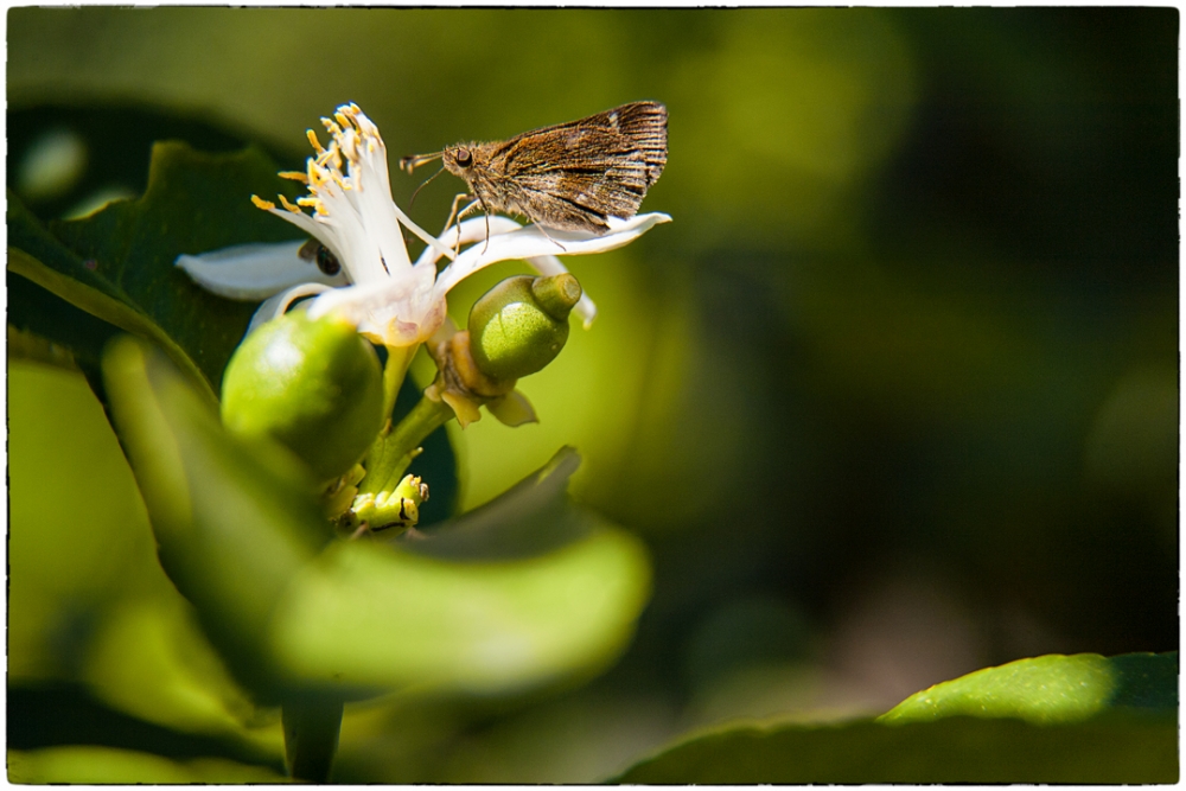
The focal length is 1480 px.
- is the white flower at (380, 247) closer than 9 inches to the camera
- Yep.
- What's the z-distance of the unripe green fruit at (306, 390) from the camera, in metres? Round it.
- 0.08 metres.
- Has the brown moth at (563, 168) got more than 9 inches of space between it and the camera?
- Nope.
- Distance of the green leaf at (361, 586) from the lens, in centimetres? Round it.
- 8 centimetres.
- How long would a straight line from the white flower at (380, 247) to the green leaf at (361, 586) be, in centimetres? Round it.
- 2 centimetres.
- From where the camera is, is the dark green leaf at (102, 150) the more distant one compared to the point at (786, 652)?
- Nope.
